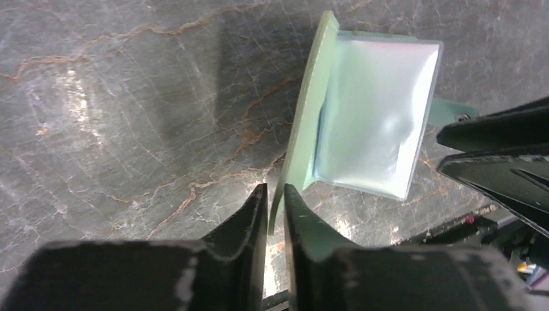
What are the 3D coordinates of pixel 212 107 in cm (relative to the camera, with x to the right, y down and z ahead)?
(-3.6, -2.8, 16.8)

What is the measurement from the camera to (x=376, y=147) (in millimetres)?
161

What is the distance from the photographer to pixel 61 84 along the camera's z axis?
138mm

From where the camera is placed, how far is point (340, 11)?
0.181 metres

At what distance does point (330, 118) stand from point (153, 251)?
145mm

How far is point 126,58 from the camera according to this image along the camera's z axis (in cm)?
14.5

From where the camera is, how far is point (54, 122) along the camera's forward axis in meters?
0.141

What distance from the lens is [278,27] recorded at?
169 millimetres

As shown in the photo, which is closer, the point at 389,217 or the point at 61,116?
the point at 61,116

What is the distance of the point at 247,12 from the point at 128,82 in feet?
0.247

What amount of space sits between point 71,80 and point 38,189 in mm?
59

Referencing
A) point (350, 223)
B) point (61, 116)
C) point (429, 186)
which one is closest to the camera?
point (61, 116)

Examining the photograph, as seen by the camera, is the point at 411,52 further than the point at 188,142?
No

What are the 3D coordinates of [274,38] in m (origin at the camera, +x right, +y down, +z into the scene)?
(0.000, -0.070, 0.170)

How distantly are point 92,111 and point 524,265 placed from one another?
1.674 feet

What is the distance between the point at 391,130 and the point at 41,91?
0.580 ft

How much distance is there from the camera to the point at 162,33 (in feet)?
0.483

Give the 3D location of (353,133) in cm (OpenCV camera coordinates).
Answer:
(4.6, -1.3, 16.4)

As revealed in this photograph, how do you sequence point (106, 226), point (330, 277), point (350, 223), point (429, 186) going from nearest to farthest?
1. point (330, 277)
2. point (106, 226)
3. point (350, 223)
4. point (429, 186)

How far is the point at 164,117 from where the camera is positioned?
0.160 meters

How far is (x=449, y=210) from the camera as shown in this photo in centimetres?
29.0

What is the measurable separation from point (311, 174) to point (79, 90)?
136 mm
